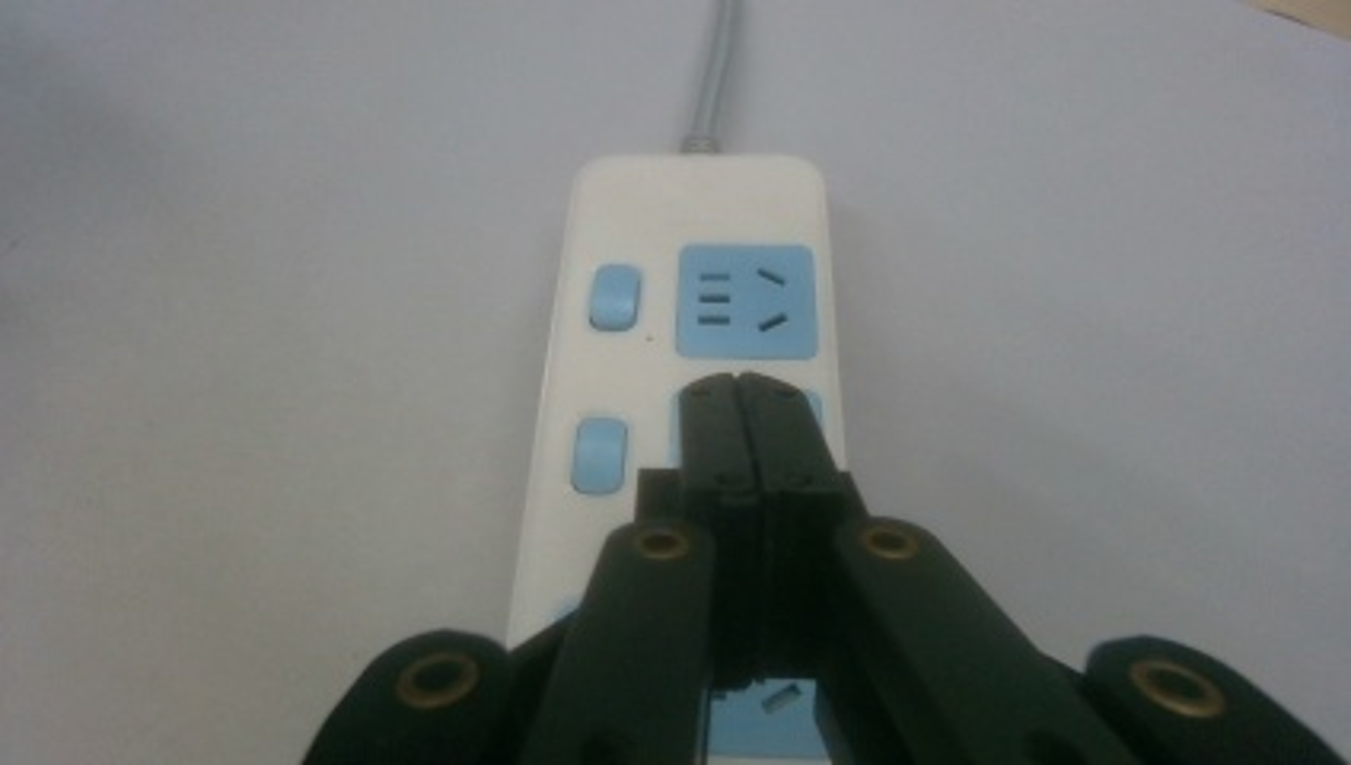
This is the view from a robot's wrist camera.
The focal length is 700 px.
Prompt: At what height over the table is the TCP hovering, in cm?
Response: 7.3

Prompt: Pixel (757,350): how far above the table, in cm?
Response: 3.0

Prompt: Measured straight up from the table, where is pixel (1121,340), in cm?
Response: 0.0

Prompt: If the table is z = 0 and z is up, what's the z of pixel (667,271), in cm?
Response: 3.0

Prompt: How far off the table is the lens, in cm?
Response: 17.6

